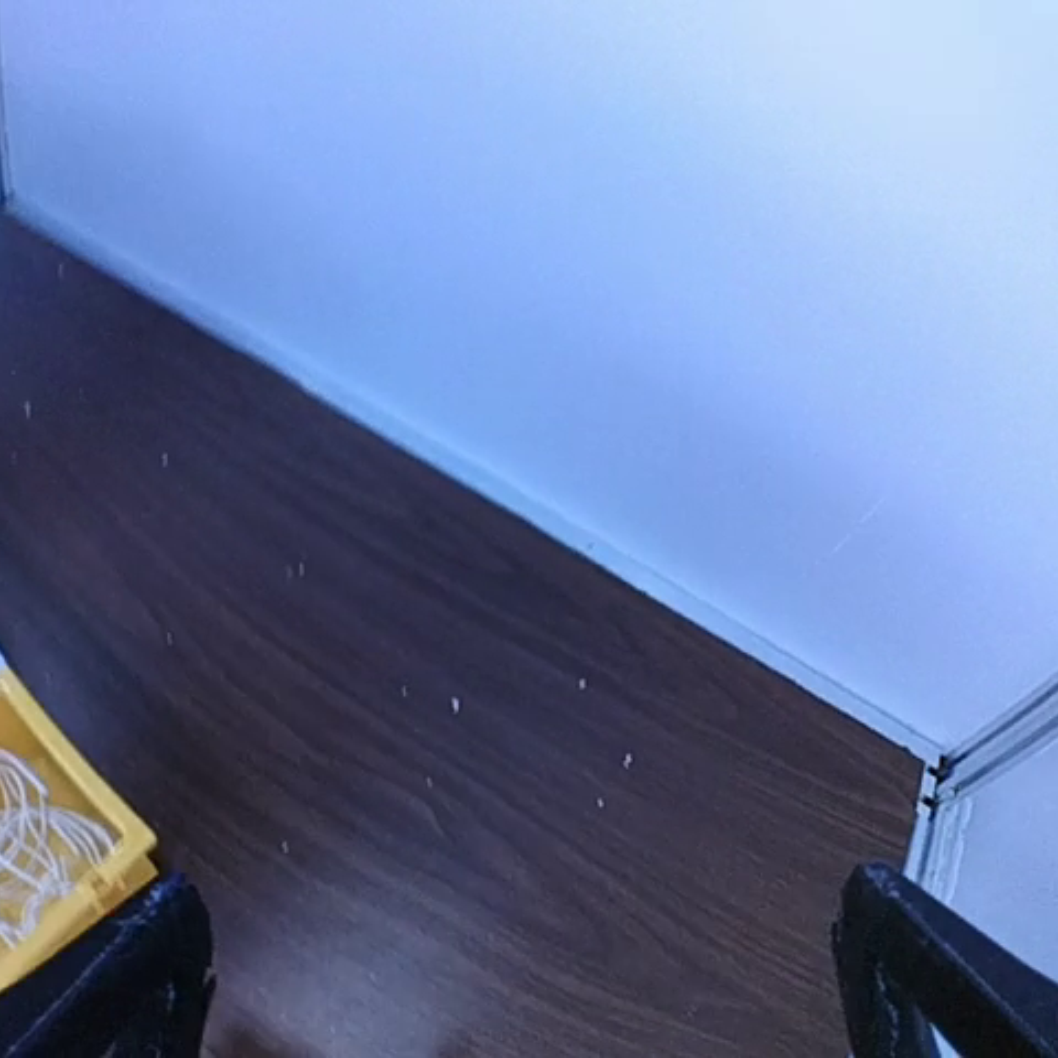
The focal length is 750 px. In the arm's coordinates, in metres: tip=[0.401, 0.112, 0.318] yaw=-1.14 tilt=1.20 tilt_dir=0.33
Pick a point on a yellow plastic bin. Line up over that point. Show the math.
Yellow plastic bin: pixel (1, 715)
Spot straight below the gripper: (379, 1054)
Offset right in the image ~ -0.207 m
Offset up in the image ~ 0.119 m
Image right, in the arm's axes = (cos(yaw), sin(yaw)) = (cos(-1.14), sin(-1.14)) = (0.418, -0.909)
Image up, in the arm's axes = (-sin(yaw), cos(yaw)) = (0.909, 0.418)
Move = offset right * image right + offset up * image up = -0.207 * (0.418, -0.909) + 0.119 * (0.909, 0.418) = (0.022, 0.238) m
Goal = tip + move = (0.401, 0.112) + (0.022, 0.238) = (0.423, 0.350) m
Distance to move = sqrt(0.022**2 + 0.238**2) = 0.239 m
Lined up before moving (within 0.02 m)? 0.239 >= 0.02, so no
